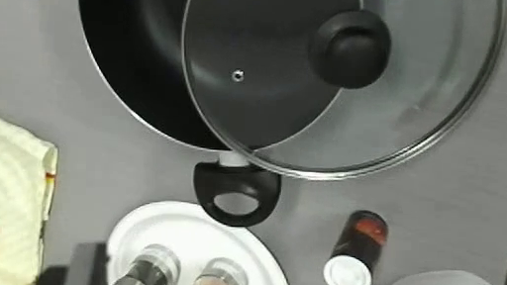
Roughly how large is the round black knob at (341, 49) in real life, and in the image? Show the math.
Physical size ≈ 5.7 cm
Edges: (309, 49), (390, 49)
Size in the image = 390 - 309 = 81 px
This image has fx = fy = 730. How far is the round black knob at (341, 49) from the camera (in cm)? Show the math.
Distance from the camera = focal length · physical size / size in the image = 730 · 5.7 / 81 = 51.4 cm
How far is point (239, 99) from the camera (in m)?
0.582
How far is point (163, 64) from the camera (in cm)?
71.1
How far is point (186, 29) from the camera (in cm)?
55.6
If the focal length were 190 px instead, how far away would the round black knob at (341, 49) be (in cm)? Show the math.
Distance from the camera = focal length · physical size / size in the image = 190 · 5.7 / 81 = 13.4 cm
